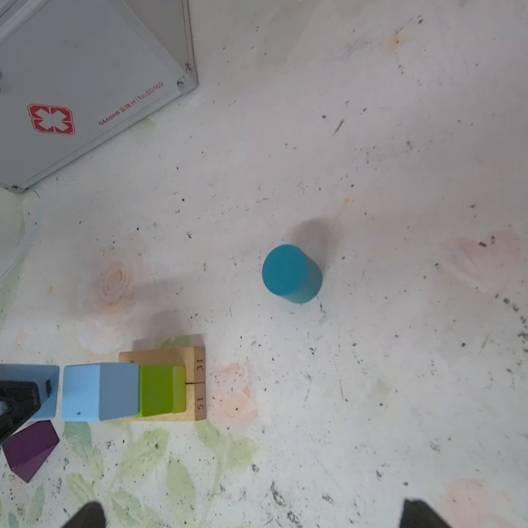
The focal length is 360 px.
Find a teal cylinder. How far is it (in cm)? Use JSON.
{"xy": [290, 274], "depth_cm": 21.8}
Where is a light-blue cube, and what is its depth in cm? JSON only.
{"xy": [93, 392], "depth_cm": 19.7}
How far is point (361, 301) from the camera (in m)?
0.228
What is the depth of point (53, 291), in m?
0.367
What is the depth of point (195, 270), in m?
0.289
